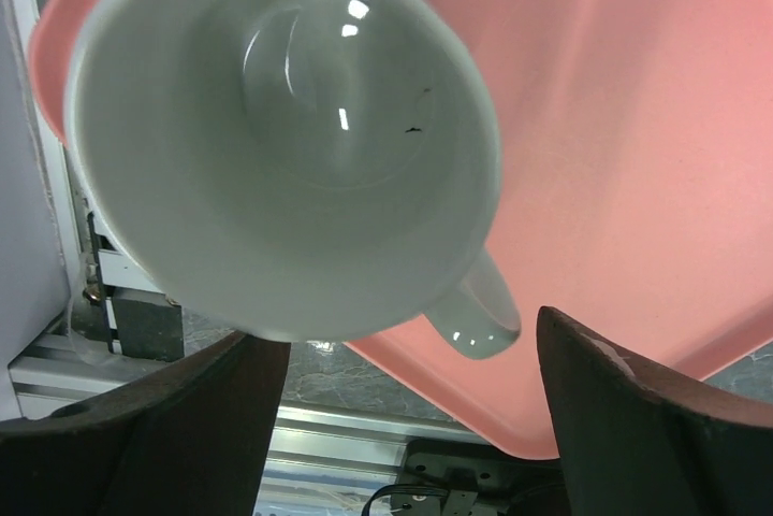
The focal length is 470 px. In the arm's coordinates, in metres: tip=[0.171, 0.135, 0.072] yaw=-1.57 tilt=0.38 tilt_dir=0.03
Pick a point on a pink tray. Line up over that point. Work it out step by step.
Pink tray: at (680, 228)
Where the gripper would land: (413, 234)
Error right in the picture ~ 0.118 m
Error up in the picture ~ 0.002 m
Picture right, in the arm's axes = (cos(yaw), sin(yaw)) = (cos(-1.57), sin(-1.57)) = (0.001, -1.000)
Picture up, in the arm's axes = (-sin(yaw), cos(yaw)) = (1.000, 0.001)
Move = error right * picture right + error up * picture up = 0.118 * (0.001, -1.000) + 0.002 * (1.000, 0.001) = (0.002, -0.118) m
New position = tip + move = (0.171, 0.135) + (0.002, -0.118) = (0.173, 0.017) m
Distance to move = sqrt(0.002**2 + (-0.118)**2) = 0.118 m
Lined up already (within 0.02 m)? 0.118 >= 0.02, so no
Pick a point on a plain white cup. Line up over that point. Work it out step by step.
Plain white cup: at (281, 126)
Where the gripper would land: (413, 234)
Error right in the picture ~ -0.044 m
Error up in the picture ~ 0.052 m
Picture right, in the arm's axes = (cos(yaw), sin(yaw)) = (cos(-1.57), sin(-1.57)) = (0.001, -1.000)
Picture up, in the arm's axes = (-sin(yaw), cos(yaw)) = (1.000, 0.001)
Move = error right * picture right + error up * picture up = -0.044 * (0.001, -1.000) + 0.052 * (1.000, 0.001) = (0.052, 0.044) m
New position = tip + move = (0.171, 0.135) + (0.052, 0.044) = (0.223, 0.179) m
Distance to move = sqrt(0.052**2 + 0.044**2) = 0.068 m
Lined up already (within 0.02 m)? 0.068 >= 0.02, so no
